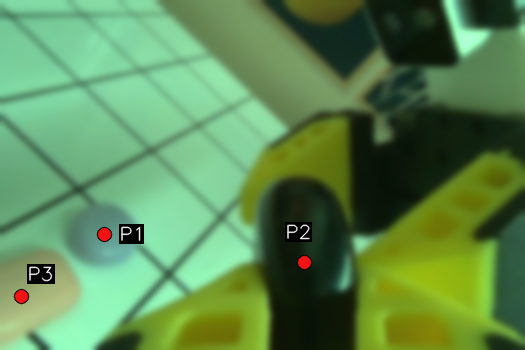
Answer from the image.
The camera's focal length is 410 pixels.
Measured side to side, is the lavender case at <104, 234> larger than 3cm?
yes

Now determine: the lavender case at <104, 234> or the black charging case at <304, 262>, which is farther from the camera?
the lavender case

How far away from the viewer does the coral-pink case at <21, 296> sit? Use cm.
approximately 22.9cm

